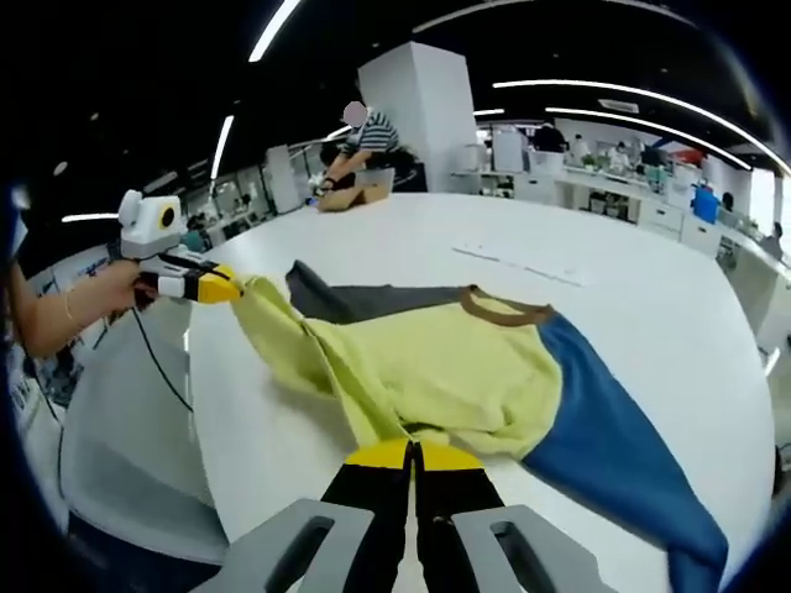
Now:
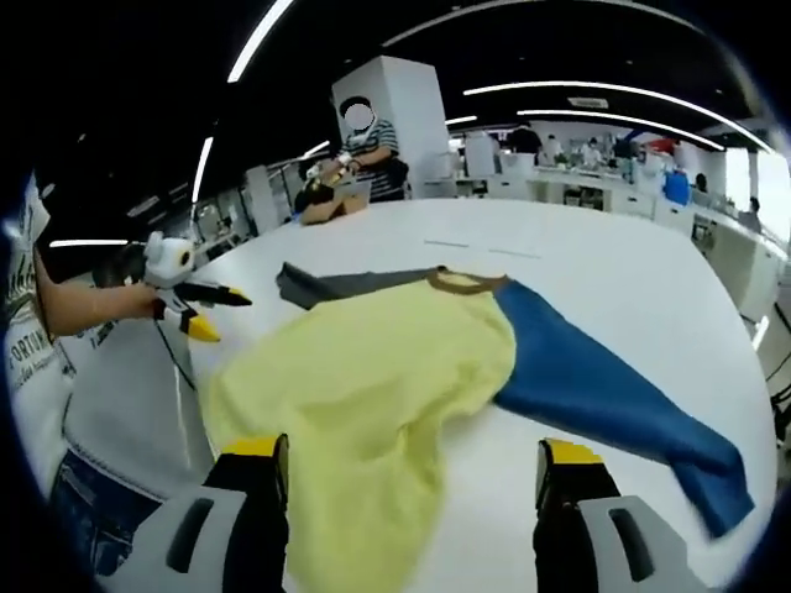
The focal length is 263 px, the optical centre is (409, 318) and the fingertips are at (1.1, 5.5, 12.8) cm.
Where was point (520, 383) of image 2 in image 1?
[554, 444]
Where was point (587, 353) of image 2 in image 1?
[628, 418]
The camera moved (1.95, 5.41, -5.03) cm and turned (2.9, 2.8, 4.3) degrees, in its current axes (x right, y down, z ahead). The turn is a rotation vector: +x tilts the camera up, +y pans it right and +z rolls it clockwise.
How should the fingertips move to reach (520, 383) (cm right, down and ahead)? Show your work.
Match in image 1: (554, 444)
Lens distortion: too large to triangulate
Depth by eye ≈ 21.8 cm
Right of the camera ≈ 10.1 cm
Down from the camera ≈ 5.9 cm
Offset = (right, down, depth) − fingertips = (10.1, 5.9, 21.8) − (1.1, 5.5, 12.8) = (9.0, 0.4, 9.0) cm
Is that point where the fingertips would close? no
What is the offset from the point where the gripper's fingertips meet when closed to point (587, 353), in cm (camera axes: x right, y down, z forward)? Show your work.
Match in image 1: (628, 418)
Lens distortion: too large to triangulate
Depth by eye ≈ 22.8 cm
Right of the camera ≈ 18.7 cm
Down from the camera ≈ 3.7 cm
Offset = (right, down, depth) − fingertips = (18.7, 3.7, 22.8) − (1.1, 5.5, 12.8) = (17.6, -1.8, 10.0) cm
Is that point where the fingertips would close? no
